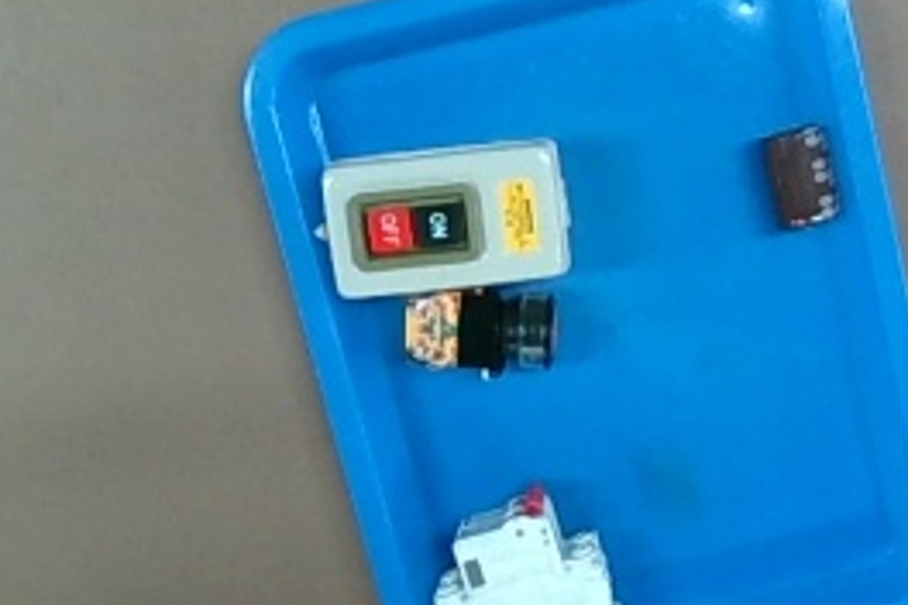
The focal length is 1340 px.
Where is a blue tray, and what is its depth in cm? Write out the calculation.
Location: (730, 421)
Endpoints: (323, 390), (898, 251)
Size in pixels = sqrt((898 - 323)^2 + (390 - 251)^2) = 592 px
Real size ≈ 26.3 cm
Depth = focal length * real size / size in pixels = 1340 * 26.3 / 592 = 59.5 cm
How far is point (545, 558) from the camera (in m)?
0.603
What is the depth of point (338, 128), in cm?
60.6
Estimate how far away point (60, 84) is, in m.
0.600
